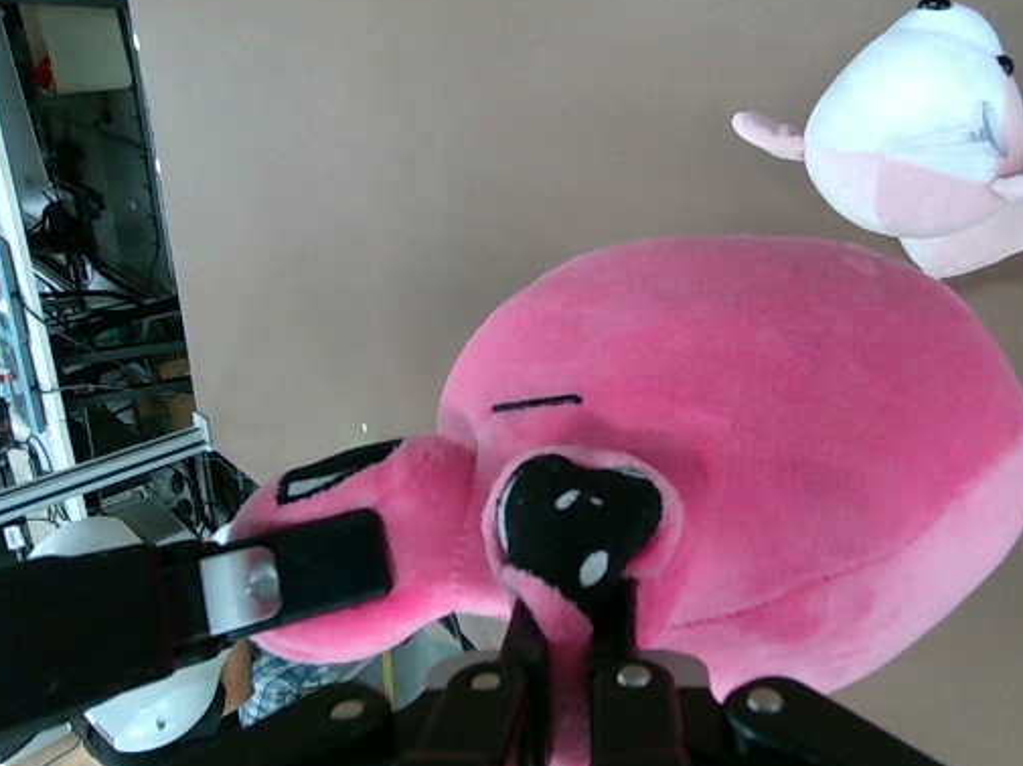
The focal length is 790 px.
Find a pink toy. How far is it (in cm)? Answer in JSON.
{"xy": [776, 432], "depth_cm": 16.4}
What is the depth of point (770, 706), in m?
0.107
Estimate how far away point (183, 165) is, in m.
1.238
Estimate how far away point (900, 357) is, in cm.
17.6
